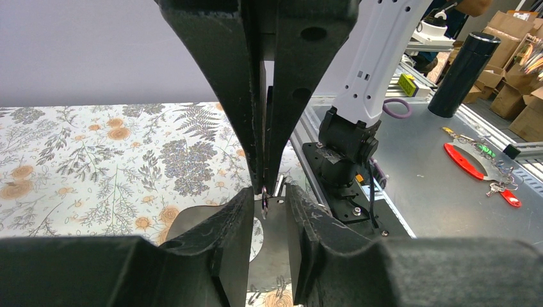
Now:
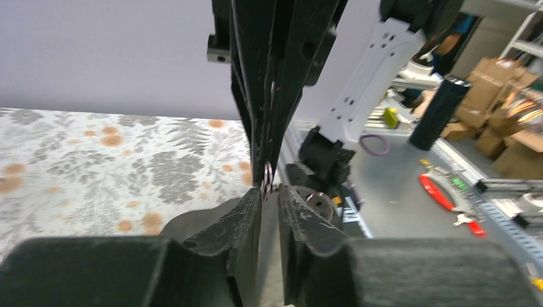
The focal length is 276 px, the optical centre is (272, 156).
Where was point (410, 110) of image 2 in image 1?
[424, 75]
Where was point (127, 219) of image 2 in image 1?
[144, 215]
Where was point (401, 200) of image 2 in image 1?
[427, 173]
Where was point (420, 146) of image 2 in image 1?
[442, 113]
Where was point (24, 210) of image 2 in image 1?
[38, 214]
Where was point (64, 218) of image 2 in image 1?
[81, 219]
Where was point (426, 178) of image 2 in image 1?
[452, 146]
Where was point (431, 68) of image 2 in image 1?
[445, 27]
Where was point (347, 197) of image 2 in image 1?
[370, 174]
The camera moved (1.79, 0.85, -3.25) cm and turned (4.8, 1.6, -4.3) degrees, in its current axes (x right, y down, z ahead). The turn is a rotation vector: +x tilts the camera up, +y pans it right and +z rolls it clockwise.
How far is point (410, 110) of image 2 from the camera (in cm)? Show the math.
In image 1: (424, 75)
Lens distortion: small
Without the rotation = (424, 75) rotated by (-4.8, -1.6, 4.3) degrees = (416, 111)
Parallax in x = 416 - 410 = 6 px, too small to triangulate
Depth by eye ~ 163.1 cm
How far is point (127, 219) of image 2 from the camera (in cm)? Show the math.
In image 1: (144, 215)
Lens distortion: small
Without the rotation = (144, 215) rotated by (-4.8, -1.6, 4.3) degrees = (127, 230)
Parallax in y = 230 - 219 = 11 px
Pixels from centre = 230 - 156 = 74 px
Depth = (focal length * move down - pixels from centre * move ahead) / parallax = (276 * 0.85 - 74 * (-3.25)) / 11 = (234.6 - (-240.5)) / 11 = 475.1 / 11 = 43.2 cm
